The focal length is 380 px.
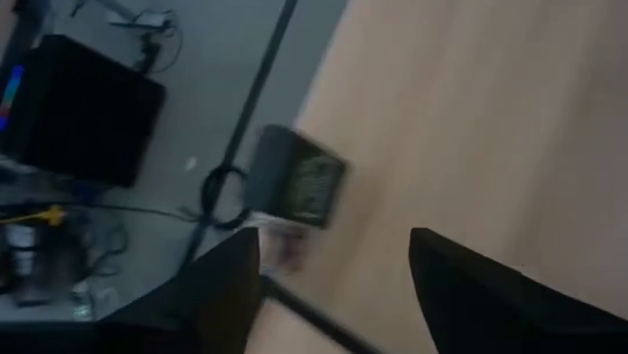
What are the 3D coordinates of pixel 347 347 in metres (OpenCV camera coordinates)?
(0.021, 0.108, 0.236)

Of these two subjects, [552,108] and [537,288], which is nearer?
[537,288]

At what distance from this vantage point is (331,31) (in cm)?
155.9

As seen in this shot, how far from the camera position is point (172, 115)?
6.543 ft

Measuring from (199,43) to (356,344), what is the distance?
207.8 cm

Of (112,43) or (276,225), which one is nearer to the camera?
(276,225)

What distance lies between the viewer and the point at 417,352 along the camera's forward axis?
24.2 cm

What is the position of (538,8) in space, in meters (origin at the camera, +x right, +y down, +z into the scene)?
(0.150, -0.113, 0.255)

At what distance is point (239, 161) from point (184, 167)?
35.6 centimetres

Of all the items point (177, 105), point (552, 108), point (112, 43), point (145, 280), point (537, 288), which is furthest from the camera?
point (112, 43)

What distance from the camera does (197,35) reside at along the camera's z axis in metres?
2.057

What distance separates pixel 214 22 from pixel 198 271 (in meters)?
2.167

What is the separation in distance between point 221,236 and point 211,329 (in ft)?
5.188

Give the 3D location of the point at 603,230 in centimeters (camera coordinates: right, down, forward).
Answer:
(15.9, 2.9, 21.0)

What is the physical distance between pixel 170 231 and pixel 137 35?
4.574 feet

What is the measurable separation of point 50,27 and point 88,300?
154.2 centimetres

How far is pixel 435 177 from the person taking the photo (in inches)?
10.42

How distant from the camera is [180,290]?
6.7 centimetres

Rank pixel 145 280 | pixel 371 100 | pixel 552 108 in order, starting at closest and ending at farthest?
pixel 552 108
pixel 371 100
pixel 145 280

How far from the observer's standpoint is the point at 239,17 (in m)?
1.904

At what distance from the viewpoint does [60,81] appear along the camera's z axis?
164.1cm

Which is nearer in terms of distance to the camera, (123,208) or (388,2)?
(388,2)

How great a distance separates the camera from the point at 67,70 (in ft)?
5.413
